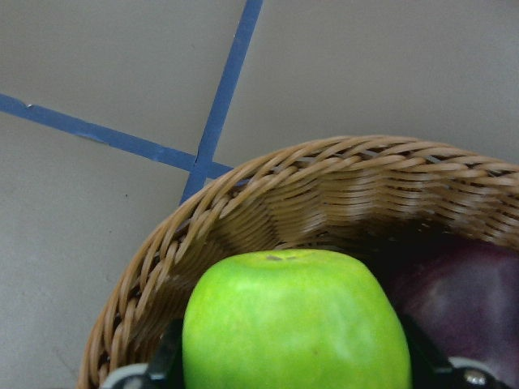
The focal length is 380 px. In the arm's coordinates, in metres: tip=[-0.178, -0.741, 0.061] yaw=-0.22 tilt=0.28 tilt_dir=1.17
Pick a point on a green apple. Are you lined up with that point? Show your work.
Green apple: at (296, 324)
Where the gripper would land: (288, 330)
Offset right in the picture ≈ 0.001 m
Offset up in the picture ≈ 0.006 m
Picture right, in the arm's axes = (cos(yaw), sin(yaw)) = (cos(-0.22), sin(-0.22)) = (0.976, -0.218)
Picture up, in the arm's axes = (-sin(yaw), cos(yaw)) = (0.218, 0.976)
Move = offset right × picture right + offset up × picture up = 0.001 × (0.976, -0.218) + 0.006 × (0.218, 0.976) = (0.002, 0.006) m
Target = tip + move = (-0.178, -0.741) + (0.002, 0.006) = (-0.176, -0.735) m
Distance to move = √(0.002² + 0.006²) = 0.006 m
Lined up (within 0.02 m)? 0.006 < 0.02, so yes
